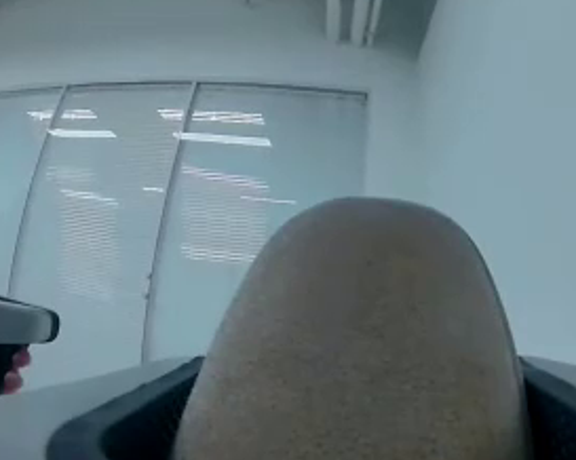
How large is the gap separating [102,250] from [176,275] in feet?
1.750

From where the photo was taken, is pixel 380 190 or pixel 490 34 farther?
pixel 380 190

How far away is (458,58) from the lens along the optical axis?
98.5 cm

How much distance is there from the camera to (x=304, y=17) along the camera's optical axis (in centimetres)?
194.0

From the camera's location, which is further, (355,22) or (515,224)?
(355,22)

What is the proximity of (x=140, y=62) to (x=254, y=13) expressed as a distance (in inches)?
34.54

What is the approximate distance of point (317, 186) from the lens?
1.717m

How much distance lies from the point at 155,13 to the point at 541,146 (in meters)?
2.736

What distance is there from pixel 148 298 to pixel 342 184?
48.95 inches

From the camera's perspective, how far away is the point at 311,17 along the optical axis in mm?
1930

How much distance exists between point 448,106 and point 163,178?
1590 mm

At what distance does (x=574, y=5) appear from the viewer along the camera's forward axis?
0.343 meters

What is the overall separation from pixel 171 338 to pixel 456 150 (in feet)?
5.437

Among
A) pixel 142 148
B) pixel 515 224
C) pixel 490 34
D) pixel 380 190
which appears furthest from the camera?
pixel 142 148

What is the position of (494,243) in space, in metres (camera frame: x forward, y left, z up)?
(0.687, -0.511, -0.042)

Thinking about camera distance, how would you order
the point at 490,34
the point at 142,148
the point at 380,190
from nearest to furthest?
the point at 490,34 → the point at 380,190 → the point at 142,148

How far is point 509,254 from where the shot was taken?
61.1cm

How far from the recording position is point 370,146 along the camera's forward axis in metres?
1.690

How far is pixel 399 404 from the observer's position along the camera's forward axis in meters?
0.059

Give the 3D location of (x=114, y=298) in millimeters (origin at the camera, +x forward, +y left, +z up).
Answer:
(1807, 1008, -399)

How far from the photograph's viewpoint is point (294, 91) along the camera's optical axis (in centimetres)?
185.3

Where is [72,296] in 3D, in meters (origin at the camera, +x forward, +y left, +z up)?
(1.868, 1.339, -0.417)
